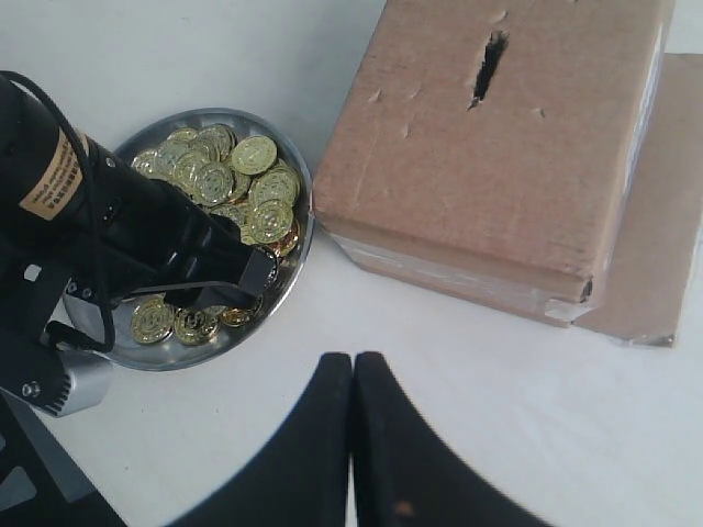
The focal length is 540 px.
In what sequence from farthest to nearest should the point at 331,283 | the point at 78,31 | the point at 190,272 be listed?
the point at 78,31 → the point at 331,283 → the point at 190,272

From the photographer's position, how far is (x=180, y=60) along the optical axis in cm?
48.8

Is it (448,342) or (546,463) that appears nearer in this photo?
(546,463)

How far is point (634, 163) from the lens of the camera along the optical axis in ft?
0.897

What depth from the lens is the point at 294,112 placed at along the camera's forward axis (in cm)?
43.0

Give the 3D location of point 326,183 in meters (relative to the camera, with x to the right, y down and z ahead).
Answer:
(-0.011, -0.029, 0.265)

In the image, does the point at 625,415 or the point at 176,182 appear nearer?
the point at 625,415

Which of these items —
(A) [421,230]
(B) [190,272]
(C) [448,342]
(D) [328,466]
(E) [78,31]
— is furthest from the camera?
(E) [78,31]

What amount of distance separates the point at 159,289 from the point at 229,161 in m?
0.151

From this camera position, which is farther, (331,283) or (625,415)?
(331,283)

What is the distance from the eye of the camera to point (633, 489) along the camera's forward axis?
0.278 metres

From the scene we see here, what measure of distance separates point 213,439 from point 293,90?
0.880 ft

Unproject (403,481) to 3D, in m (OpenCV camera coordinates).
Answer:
(0.007, 0.031, 0.070)

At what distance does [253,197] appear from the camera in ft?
1.248

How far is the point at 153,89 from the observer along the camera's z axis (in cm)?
48.4

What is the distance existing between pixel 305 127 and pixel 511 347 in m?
0.223

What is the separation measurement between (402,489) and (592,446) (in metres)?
0.265

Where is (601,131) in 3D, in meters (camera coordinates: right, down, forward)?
(0.109, -0.048, 0.237)

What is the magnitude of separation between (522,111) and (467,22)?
0.202 feet

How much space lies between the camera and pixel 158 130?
0.438 m

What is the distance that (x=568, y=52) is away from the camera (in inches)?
10.10

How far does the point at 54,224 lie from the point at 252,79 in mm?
266

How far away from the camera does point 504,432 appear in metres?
0.304
